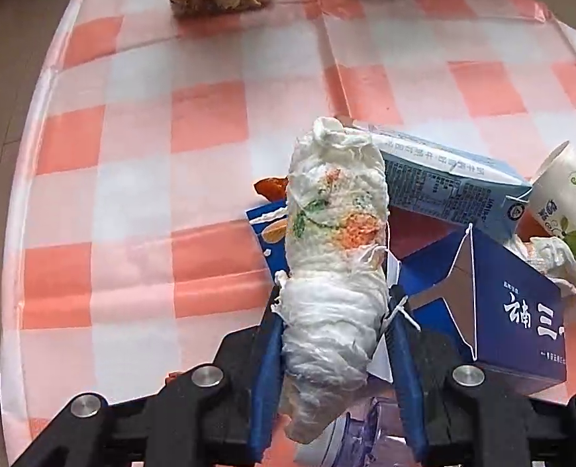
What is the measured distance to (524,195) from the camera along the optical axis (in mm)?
196

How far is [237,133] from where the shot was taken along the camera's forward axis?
27.6 centimetres

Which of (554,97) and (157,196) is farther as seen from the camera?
(554,97)

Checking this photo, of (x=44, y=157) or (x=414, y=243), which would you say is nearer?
(x=414, y=243)

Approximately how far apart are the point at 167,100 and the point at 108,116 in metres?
0.05

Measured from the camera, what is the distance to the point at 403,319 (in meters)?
0.10

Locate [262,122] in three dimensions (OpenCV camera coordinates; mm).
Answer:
(-19, -77, 278)

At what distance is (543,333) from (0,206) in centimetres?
73.8

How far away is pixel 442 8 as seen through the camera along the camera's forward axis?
1.055 feet

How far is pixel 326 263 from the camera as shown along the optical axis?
4.02 inches

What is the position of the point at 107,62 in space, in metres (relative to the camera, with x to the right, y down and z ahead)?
(-0.161, -0.143, 0.308)

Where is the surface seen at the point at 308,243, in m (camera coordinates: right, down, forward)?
(0.005, 0.002, 0.104)

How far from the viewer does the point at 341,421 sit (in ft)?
0.56

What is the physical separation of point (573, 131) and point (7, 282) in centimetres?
45.4

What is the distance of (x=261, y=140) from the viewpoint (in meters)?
0.27

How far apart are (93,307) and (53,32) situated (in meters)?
0.80

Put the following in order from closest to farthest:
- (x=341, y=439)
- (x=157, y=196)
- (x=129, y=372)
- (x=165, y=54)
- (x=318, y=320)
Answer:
(x=318, y=320) < (x=341, y=439) < (x=129, y=372) < (x=157, y=196) < (x=165, y=54)

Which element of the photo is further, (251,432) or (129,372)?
(129,372)

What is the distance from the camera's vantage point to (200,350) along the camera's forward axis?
0.22 metres

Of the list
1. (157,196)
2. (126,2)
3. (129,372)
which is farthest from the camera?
(126,2)

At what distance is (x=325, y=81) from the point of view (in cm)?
28.9

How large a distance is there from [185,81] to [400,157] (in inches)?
7.26
